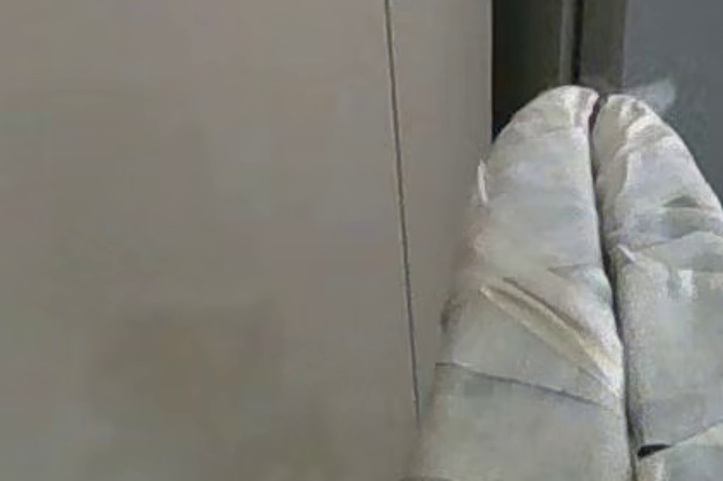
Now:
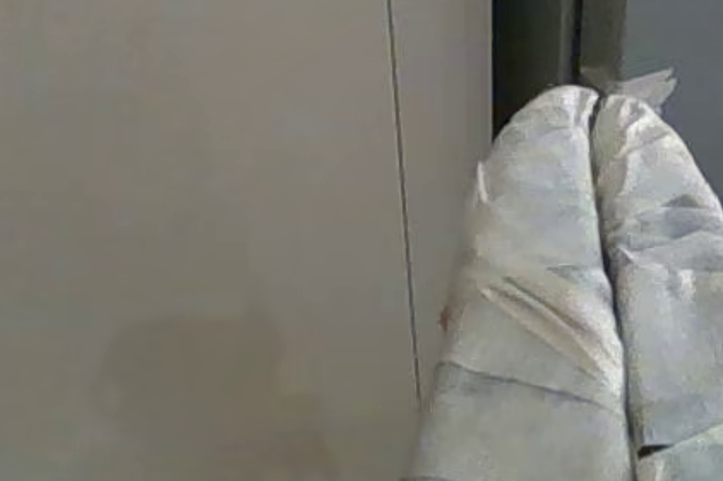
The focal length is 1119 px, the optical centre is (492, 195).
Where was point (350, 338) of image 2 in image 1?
[350, 343]
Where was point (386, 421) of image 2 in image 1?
[385, 427]
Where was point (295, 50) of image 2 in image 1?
[295, 56]
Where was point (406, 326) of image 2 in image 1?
[406, 331]
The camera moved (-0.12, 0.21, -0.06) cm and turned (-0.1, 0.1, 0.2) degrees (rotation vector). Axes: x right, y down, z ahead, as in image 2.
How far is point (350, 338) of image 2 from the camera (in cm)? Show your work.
Same point in image 1: (350, 343)
Lens distortion: small
Corrected for the turn = (350, 343) rotated by (0.1, -0.1, -0.2) degrees = (349, 342)
Shift in y = 342 − 338 = 4 px, too small to triangulate
Estimated depth ≈ 75.4 cm
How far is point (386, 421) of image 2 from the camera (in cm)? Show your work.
Same point in image 1: (385, 427)
Lens distortion: small
Corrected for the turn = (385, 427) rotated by (0.1, -0.1, -0.2) degrees = (384, 425)
Shift in y = 425 − 421 = 4 px, too small to triangulate
Estimated depth ≈ 84.1 cm
